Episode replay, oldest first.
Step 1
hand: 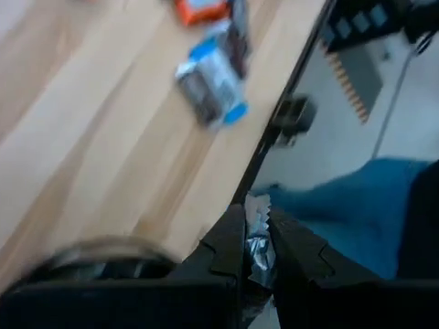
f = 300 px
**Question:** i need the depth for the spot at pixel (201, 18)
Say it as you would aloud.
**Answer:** thirty-three centimetres

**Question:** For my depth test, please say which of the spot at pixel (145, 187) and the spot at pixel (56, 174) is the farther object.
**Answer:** the spot at pixel (145, 187)

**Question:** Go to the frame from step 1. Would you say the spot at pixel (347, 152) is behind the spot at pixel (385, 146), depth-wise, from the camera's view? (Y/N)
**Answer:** N

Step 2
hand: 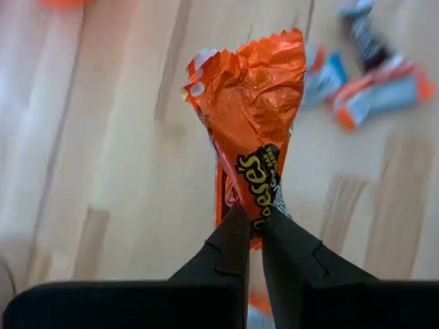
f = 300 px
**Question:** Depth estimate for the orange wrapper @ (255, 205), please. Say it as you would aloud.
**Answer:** nine centimetres

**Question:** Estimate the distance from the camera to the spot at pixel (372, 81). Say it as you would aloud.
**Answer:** twenty-six centimetres

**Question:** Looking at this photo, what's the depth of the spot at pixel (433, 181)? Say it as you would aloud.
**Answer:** twenty-six centimetres

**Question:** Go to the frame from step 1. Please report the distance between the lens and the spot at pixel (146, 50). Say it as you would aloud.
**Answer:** thirty centimetres

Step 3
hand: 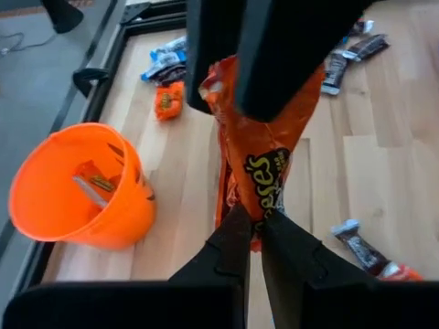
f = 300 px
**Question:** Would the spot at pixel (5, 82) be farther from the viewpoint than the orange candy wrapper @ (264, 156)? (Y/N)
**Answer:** Y

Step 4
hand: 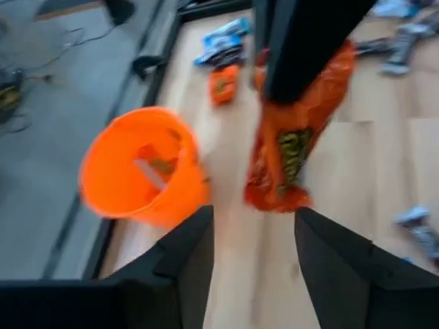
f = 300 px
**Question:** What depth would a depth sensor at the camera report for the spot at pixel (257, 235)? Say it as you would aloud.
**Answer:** thirty-seven centimetres

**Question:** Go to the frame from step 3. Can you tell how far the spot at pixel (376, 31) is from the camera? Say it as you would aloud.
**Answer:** forty-seven centimetres

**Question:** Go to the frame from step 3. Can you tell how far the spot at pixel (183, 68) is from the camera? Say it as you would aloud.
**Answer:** fifty-two centimetres

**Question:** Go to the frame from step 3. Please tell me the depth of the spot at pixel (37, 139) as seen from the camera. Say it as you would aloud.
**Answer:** one hundred eighty-three centimetres

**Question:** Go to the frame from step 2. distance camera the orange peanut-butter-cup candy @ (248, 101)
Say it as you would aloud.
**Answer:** nine centimetres

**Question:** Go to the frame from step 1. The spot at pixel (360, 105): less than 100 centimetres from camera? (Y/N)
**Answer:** N

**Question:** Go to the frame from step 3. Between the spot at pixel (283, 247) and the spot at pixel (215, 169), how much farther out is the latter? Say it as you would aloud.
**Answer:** thirty-five centimetres

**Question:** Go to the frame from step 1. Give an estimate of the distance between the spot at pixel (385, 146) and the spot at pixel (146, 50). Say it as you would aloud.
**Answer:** two hundred forty centimetres

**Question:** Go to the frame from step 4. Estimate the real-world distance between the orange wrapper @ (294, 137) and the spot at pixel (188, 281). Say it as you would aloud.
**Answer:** six centimetres

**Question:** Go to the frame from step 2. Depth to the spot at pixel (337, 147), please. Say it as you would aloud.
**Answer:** twenty-seven centimetres

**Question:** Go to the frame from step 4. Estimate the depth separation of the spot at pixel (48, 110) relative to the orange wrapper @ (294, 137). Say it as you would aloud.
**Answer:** two hundred eighteen centimetres

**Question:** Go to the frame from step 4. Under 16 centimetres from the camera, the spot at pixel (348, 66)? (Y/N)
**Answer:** Y

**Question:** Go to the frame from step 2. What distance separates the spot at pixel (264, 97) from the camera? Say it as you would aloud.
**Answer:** nine centimetres

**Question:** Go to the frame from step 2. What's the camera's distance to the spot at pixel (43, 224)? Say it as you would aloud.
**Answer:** twenty-nine centimetres

